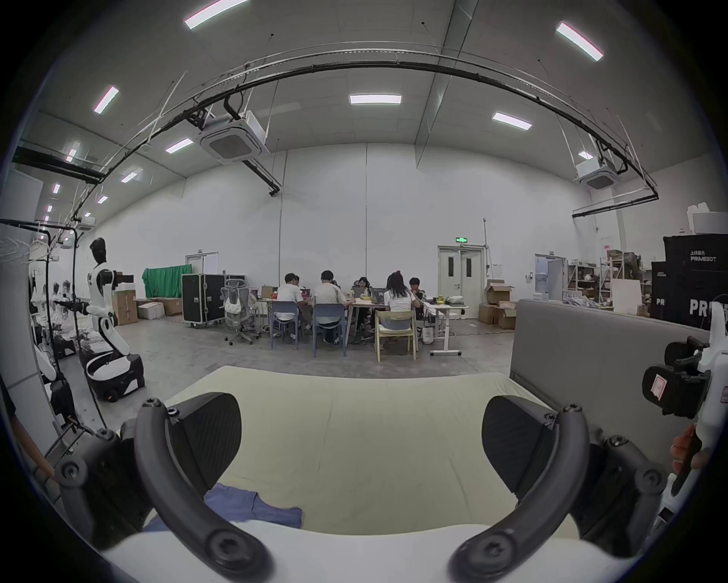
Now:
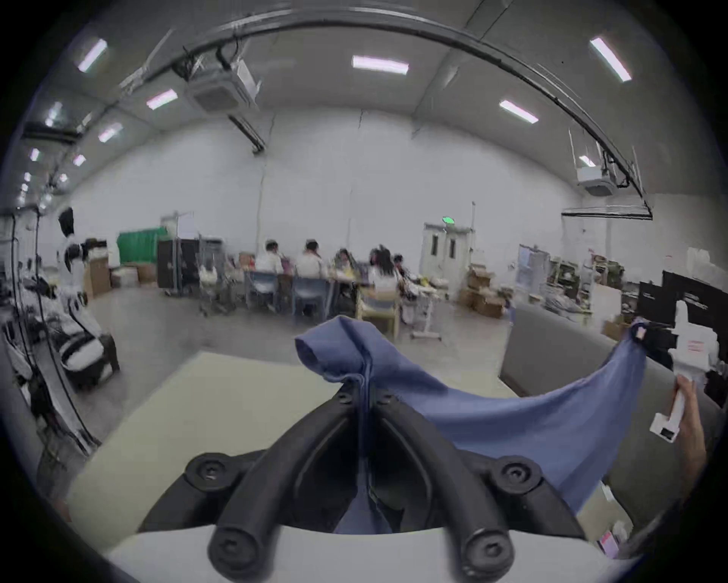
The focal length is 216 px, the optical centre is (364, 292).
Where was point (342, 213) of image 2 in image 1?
[358, 244]
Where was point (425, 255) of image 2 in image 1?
[442, 277]
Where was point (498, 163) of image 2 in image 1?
[502, 176]
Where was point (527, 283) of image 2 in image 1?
[546, 291]
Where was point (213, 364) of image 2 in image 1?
[234, 374]
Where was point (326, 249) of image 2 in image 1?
[344, 279]
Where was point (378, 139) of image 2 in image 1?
[385, 170]
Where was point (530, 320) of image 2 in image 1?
[533, 310]
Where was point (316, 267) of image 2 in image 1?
[333, 294]
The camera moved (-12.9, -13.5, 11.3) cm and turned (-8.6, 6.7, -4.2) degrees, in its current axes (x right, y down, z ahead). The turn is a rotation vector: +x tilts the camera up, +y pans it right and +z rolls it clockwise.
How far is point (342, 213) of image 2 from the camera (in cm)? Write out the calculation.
Same point in image 1: (358, 244)
Lens distortion: small
Without the rotation = (358, 244) rotated by (8.6, -6.7, 4.2) degrees = (337, 207)
Parallax in y = 207 − 213 = -6 px, too small to triangulate
Estimated depth ≈ 558.9 cm
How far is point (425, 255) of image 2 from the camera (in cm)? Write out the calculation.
Same point in image 1: (442, 277)
Lens distortion: small
Without the rotation = (442, 277) rotated by (8.6, -6.7, 4.2) degrees = (418, 250)
Parallax in x = 418 − 425 = -7 px, too small to triangulate
Estimated depth ≈ 609.9 cm
